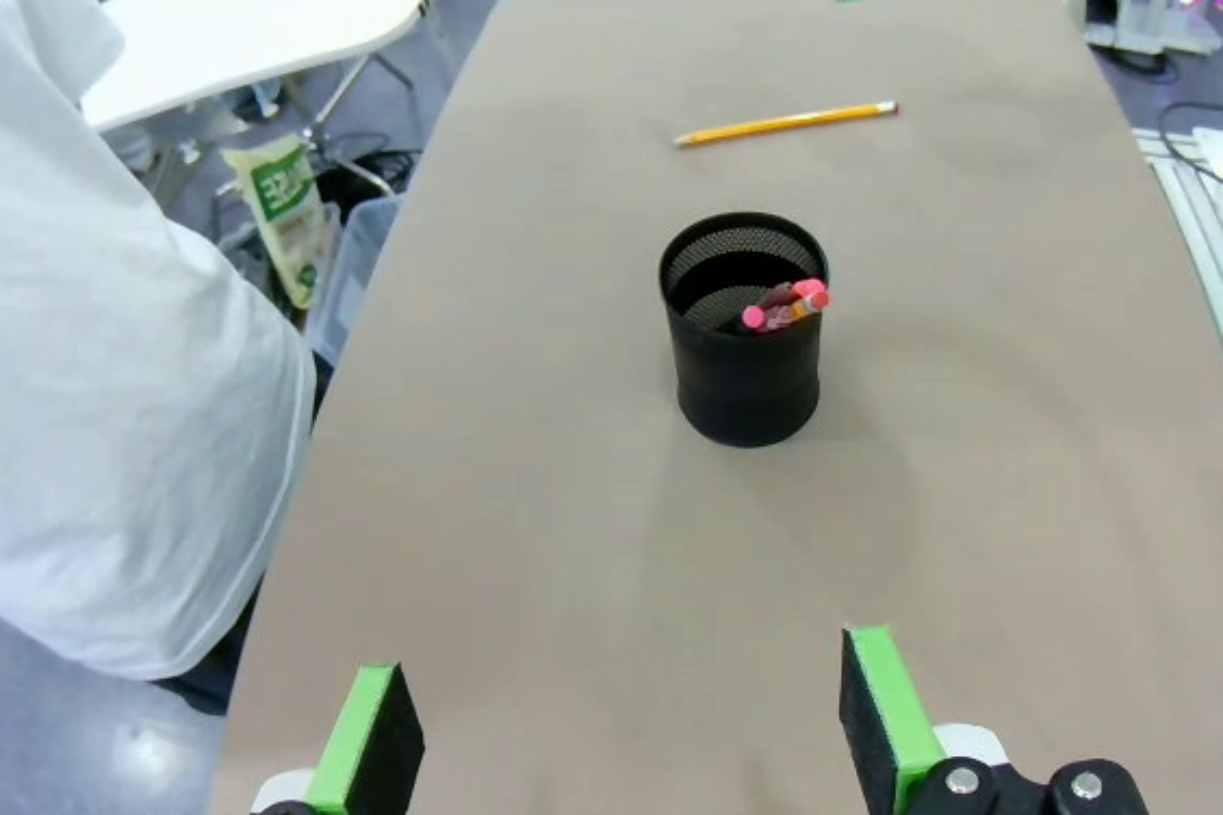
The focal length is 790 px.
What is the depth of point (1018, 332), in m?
0.440
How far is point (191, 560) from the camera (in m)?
0.523
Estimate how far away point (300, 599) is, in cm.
43.2
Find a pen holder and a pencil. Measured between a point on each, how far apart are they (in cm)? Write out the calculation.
Pen holder: at (749, 386), depth: about 38.7 cm
Pencil: at (744, 128), depth: about 56.6 cm
Offset across the image: about 21.8 cm
Depth offset = 56.6 - 38.7 = 17.9 cm
Straight-line distance = sqrt(offset across the image^2 + depth offset^2) = sqrt(21.8^2 + 17.9^2) = 28.2 cm
